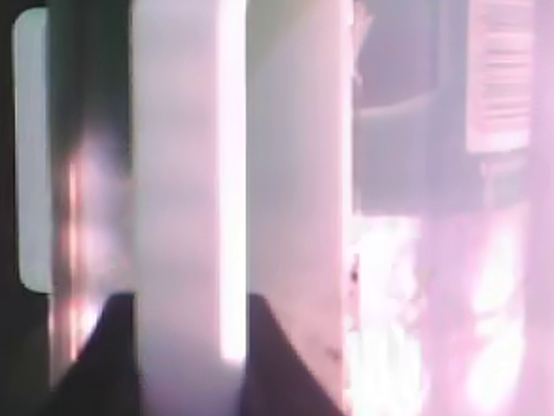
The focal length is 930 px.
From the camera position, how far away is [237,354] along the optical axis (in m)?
0.099

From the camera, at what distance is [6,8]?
340mm

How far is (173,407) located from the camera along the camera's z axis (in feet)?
0.318

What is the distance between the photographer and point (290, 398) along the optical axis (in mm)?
94

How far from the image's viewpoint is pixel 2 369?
0.356 metres

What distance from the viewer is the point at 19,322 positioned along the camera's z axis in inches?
13.87

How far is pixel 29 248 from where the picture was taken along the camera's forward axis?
311mm

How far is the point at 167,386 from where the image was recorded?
9.7 centimetres

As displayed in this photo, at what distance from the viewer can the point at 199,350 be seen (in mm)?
96
